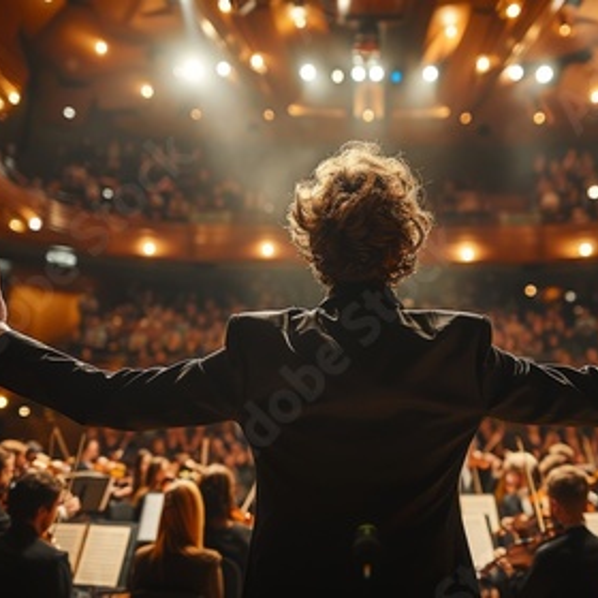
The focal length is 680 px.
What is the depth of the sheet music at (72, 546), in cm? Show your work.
Endpoints: (73, 522), (73, 571)
Physical span ~ 33.0 cm
Span in pixels = 571 - 522 = 49 px
Distance = focal length * physical span / span in pixels = 680 * 33.0 / 49 = 458.0 cm
